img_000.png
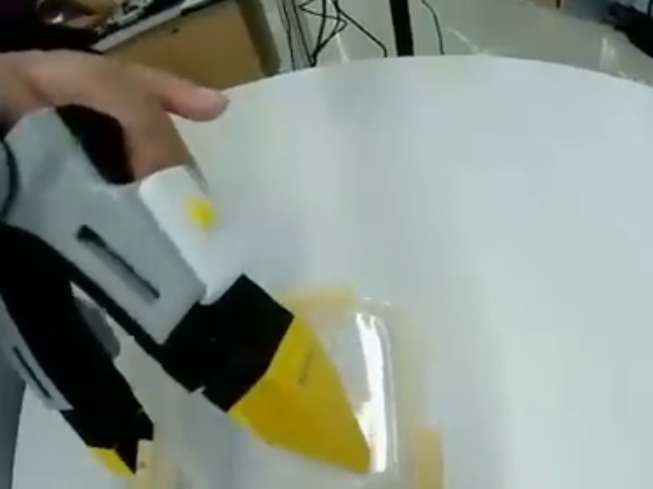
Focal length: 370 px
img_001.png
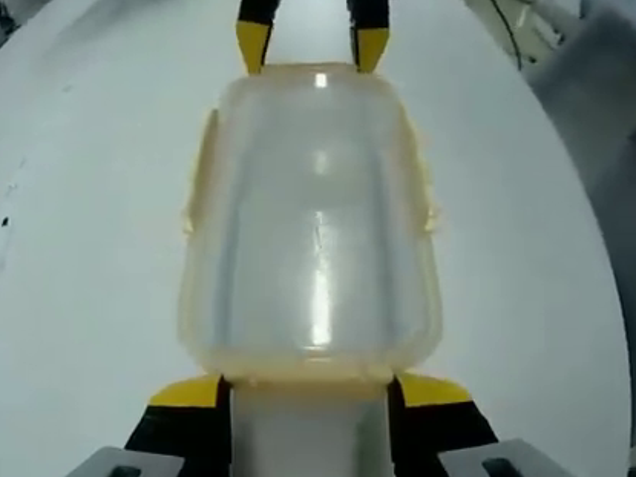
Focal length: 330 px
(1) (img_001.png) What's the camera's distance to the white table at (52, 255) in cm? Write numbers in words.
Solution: twenty centimetres
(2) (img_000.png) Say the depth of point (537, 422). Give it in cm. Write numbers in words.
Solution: sixteen centimetres
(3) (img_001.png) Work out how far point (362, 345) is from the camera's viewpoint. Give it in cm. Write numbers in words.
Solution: seventeen centimetres
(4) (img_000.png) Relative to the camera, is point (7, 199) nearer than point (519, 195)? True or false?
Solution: true
